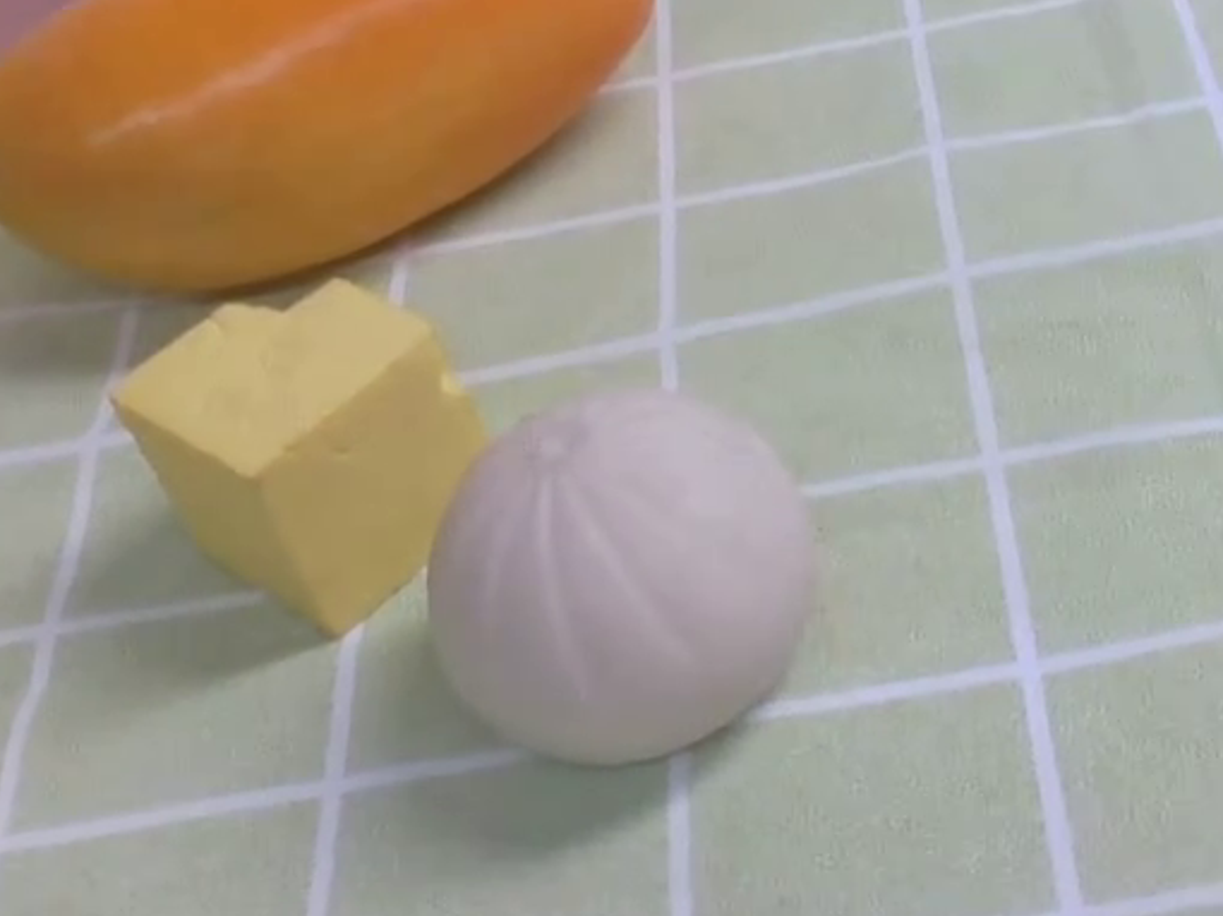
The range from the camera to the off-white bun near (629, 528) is 27 cm.
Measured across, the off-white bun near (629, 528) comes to 5 cm.
